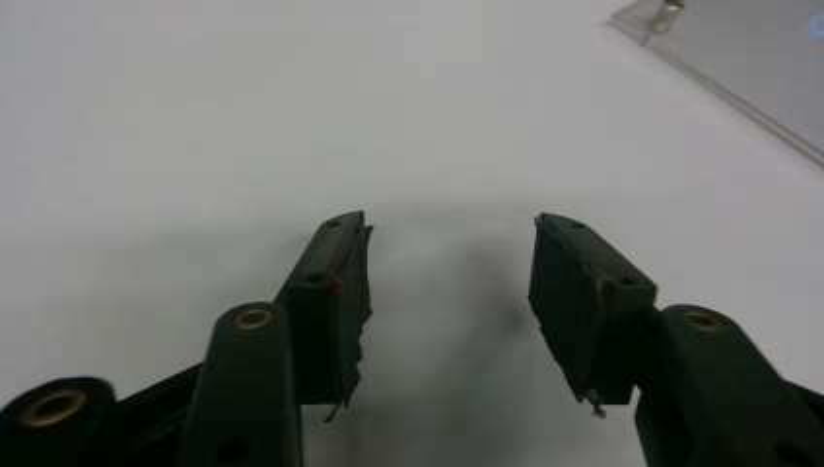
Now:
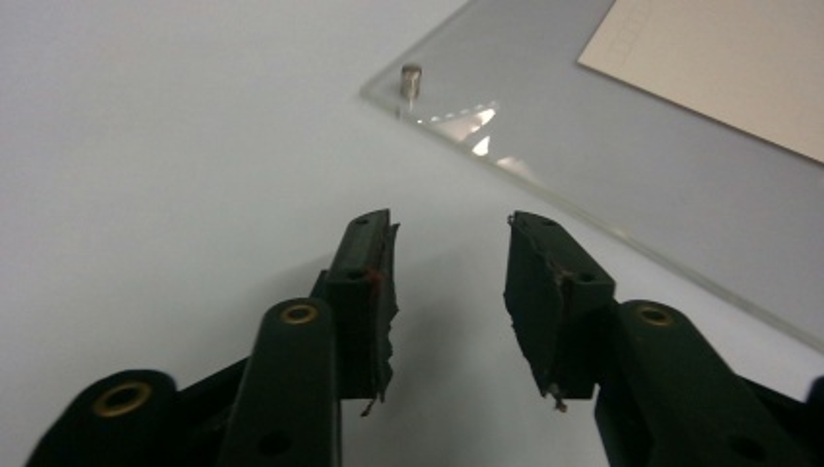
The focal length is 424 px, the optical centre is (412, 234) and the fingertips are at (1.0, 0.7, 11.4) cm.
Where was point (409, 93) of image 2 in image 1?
[659, 26]
